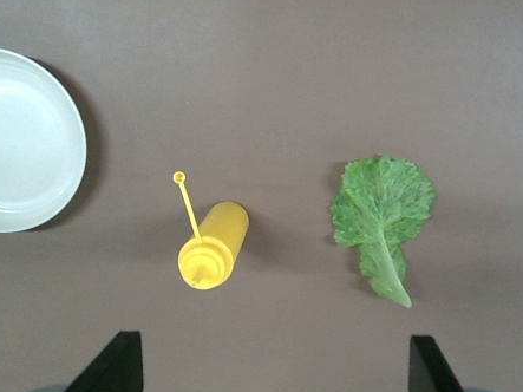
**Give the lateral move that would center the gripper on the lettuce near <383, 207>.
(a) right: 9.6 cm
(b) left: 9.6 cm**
(a)

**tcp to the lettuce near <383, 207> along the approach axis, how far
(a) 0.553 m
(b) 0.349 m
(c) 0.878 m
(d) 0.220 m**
(b)

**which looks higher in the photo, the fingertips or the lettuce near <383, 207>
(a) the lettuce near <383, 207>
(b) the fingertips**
(a)

